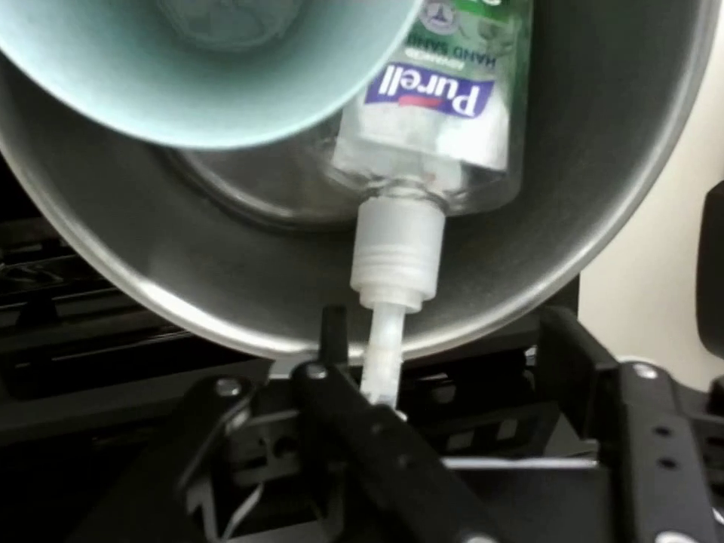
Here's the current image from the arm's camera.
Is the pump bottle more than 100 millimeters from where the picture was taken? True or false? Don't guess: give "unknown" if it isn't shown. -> True
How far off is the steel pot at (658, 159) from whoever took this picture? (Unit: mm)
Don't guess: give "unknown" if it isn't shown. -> 179 millimeters
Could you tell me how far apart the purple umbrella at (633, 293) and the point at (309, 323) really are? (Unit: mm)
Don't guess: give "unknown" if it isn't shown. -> unknown
